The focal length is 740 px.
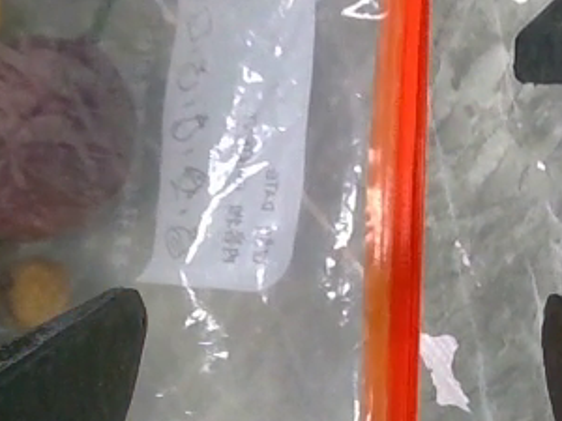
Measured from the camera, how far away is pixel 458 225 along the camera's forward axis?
0.283 meters

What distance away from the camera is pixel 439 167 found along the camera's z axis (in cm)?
28.0

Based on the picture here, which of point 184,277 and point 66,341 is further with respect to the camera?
point 184,277

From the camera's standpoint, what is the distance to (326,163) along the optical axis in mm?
274

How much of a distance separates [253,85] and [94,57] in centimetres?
5.6

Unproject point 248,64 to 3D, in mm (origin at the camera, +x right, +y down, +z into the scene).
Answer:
(-11, -52, 267)

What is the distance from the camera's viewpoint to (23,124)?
0.211m

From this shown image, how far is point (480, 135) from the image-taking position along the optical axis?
28.2 centimetres

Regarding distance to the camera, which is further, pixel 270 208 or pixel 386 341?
pixel 270 208

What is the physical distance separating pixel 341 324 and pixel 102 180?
10.3cm

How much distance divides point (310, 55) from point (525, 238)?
0.112m

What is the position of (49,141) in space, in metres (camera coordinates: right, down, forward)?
(-0.064, -0.019, 0.215)

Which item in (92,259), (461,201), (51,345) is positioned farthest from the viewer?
(461,201)

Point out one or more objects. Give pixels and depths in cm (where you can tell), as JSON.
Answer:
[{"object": "zip", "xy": [392, 236], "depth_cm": 19.6}, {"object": "clear zip-top bag", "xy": [242, 87]}]

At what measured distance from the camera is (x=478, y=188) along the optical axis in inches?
11.15

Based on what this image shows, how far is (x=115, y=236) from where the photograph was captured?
0.263 metres

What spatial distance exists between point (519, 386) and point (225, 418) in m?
0.119

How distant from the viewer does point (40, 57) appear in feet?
0.720
